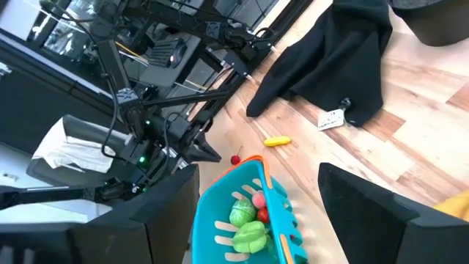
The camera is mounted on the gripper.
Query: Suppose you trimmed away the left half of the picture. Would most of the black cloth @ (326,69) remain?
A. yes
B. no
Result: A
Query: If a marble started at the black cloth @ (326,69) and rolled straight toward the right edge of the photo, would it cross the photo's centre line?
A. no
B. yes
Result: A
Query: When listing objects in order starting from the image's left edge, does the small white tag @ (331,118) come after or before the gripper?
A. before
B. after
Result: B
